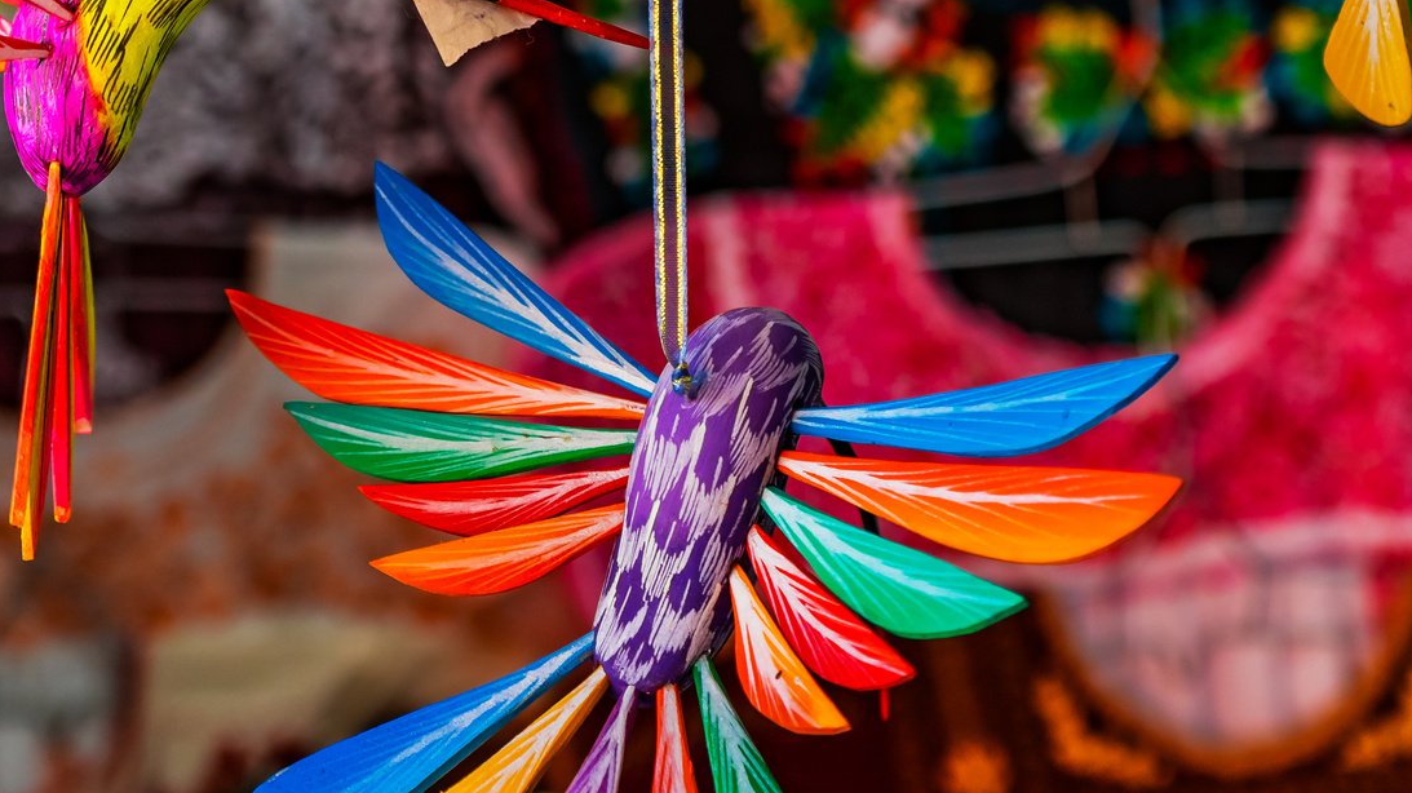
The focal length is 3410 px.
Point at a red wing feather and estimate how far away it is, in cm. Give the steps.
Position in the image: (411, 373)
Endpoints: (240, 319), (634, 421)
Span in pixels = √((634 − 240)² + (421 − 319)²) = 407 px
True span ≈ 7.3 cm
Distance = focal length × true span ÷ span in pixels = 3410 × 7.3 ÷ 407 = 61.2 cm
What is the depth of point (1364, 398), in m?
1.220
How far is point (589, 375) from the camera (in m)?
0.617
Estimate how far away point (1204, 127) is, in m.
1.229
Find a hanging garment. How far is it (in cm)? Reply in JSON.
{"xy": [1016, 29], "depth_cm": 123.0}
